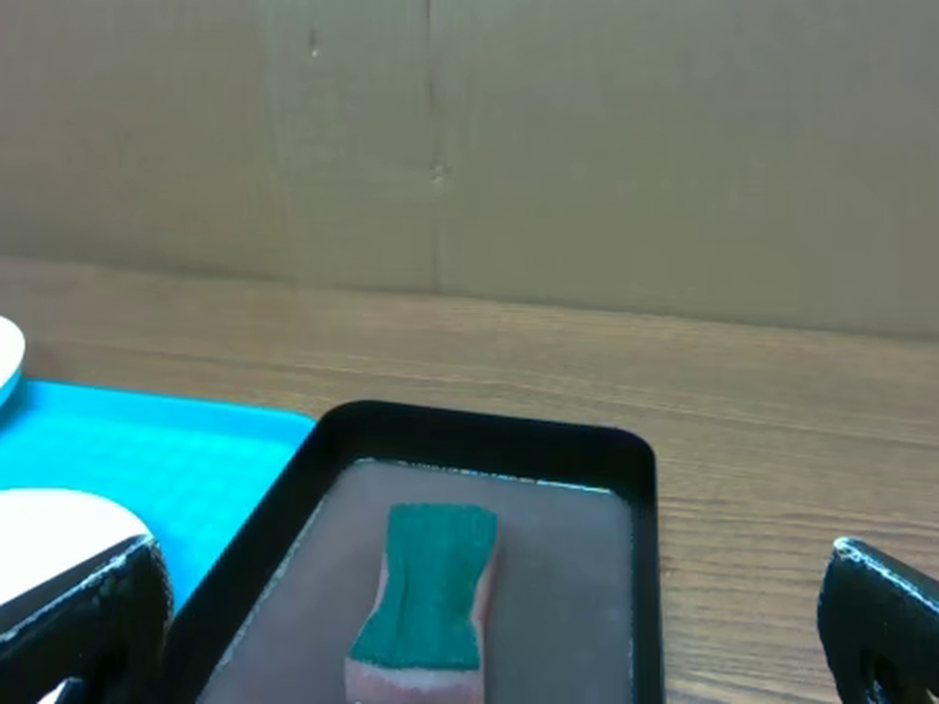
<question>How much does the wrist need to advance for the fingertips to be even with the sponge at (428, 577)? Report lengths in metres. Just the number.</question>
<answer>0.151</answer>
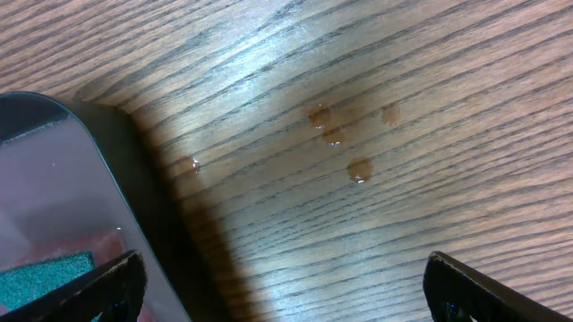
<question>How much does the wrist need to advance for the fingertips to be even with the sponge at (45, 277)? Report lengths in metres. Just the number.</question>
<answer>0.026</answer>
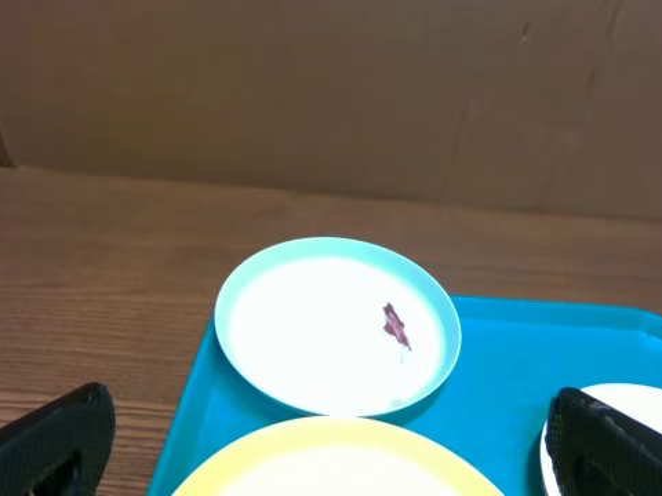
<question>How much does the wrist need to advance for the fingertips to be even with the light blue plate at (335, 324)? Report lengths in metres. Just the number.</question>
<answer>0.227</answer>
